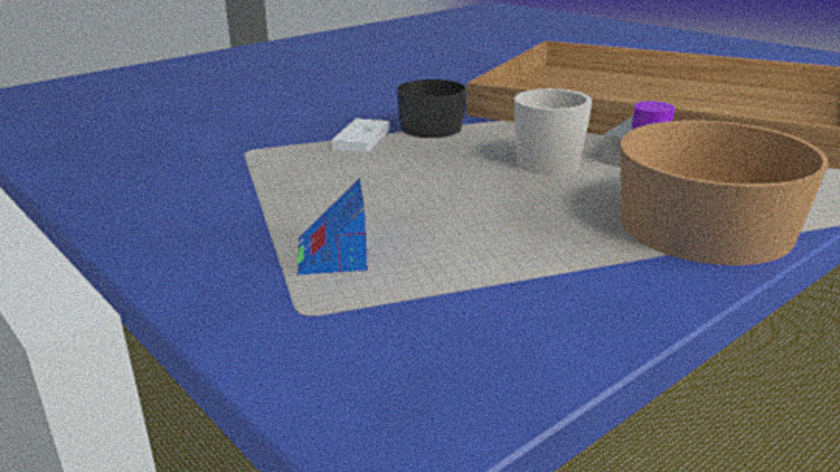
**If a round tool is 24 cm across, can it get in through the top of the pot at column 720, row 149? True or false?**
False

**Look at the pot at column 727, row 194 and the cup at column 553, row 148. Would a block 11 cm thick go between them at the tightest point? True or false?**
False

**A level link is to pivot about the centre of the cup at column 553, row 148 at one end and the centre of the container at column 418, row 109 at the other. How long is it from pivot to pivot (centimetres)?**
14 cm

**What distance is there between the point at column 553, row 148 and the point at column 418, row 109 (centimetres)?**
15 cm

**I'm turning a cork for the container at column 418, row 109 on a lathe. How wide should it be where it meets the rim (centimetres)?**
6 cm

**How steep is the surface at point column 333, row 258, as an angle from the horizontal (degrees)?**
90°

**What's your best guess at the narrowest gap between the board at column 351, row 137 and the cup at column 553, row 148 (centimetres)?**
13 cm

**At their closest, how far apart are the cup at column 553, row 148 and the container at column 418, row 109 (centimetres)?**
8 cm

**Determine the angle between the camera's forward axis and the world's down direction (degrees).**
64°

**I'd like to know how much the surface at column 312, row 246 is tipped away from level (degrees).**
43°

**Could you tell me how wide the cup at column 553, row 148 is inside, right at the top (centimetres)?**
5 cm

